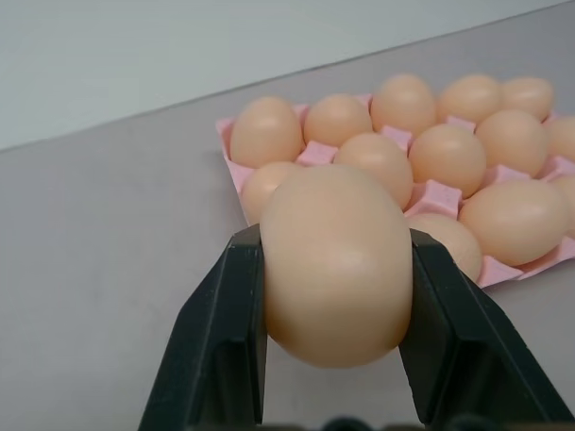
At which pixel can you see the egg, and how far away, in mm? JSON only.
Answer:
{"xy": [335, 267], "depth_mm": 73}

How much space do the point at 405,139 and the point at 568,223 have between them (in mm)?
86

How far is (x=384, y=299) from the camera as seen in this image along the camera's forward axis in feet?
0.240

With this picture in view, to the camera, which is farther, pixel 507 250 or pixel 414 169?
pixel 414 169

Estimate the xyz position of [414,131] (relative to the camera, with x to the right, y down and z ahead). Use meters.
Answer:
(0.074, -0.049, 0.213)

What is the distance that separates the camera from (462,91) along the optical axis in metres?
0.229

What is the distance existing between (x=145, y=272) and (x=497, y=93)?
0.746ft

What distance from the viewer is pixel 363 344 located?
0.075m

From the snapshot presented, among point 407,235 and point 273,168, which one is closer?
point 407,235

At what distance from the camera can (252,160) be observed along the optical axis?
0.614ft

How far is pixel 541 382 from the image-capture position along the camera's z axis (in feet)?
0.197

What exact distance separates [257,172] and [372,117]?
3.77 inches

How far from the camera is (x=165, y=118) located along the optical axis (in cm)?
24.7

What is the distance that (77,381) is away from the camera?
140mm

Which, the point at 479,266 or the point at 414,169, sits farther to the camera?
the point at 414,169

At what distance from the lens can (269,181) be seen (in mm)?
161

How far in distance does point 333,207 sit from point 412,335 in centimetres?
3.1

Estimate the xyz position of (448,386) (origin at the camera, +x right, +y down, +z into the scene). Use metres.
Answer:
(0.029, 0.031, 0.067)
